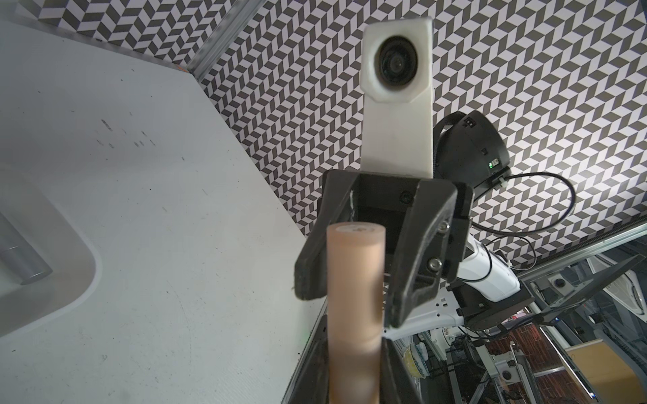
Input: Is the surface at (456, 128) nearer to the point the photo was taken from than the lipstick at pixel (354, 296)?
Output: no
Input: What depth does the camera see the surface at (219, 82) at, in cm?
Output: Maybe 68.0 cm.
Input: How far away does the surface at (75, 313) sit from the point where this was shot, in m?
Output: Around 0.264 m.
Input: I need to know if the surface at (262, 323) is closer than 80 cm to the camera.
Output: yes
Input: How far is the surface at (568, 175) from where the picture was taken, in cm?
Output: The camera is 58.1 cm from the surface at (568, 175).
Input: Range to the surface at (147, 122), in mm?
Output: 461 mm, roughly.
